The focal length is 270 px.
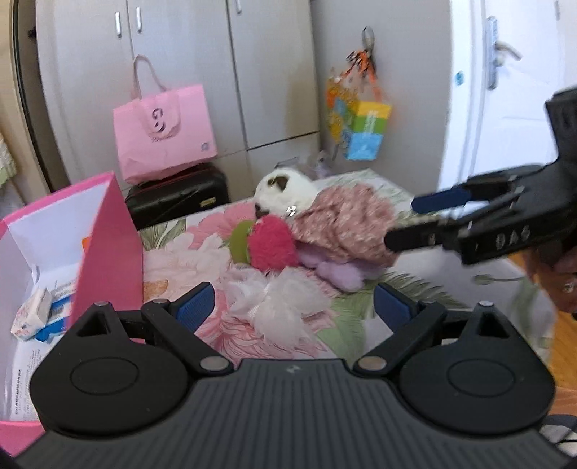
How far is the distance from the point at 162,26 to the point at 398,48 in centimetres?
74.8

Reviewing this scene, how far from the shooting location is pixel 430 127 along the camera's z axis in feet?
2.01

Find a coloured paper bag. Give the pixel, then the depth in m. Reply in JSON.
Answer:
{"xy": [366, 130], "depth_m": 0.735}

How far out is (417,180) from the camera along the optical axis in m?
0.72

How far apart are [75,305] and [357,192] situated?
0.24 m

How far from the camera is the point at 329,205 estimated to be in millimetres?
248

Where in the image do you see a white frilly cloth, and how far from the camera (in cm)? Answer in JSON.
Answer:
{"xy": [278, 307], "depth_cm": 19.5}

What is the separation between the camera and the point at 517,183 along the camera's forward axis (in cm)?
15.1

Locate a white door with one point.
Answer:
(505, 90)

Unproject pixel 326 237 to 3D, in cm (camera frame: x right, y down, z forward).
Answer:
(3.1, 1.2, 23.6)

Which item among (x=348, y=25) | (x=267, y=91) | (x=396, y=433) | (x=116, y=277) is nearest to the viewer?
(x=396, y=433)

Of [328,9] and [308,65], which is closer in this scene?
[328,9]

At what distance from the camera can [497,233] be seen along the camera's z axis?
0.331 feet

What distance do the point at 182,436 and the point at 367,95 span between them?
0.84 m

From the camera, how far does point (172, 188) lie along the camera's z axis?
76.6 centimetres

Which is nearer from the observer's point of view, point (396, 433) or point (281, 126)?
point (396, 433)

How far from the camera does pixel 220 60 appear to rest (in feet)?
2.63

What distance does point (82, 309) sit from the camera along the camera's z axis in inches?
4.50

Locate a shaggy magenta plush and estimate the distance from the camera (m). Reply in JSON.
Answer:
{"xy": [271, 245], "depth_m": 0.234}

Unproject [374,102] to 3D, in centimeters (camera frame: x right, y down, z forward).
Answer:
(23.4, -34.0, 67.6)

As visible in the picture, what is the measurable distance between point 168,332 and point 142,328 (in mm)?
16
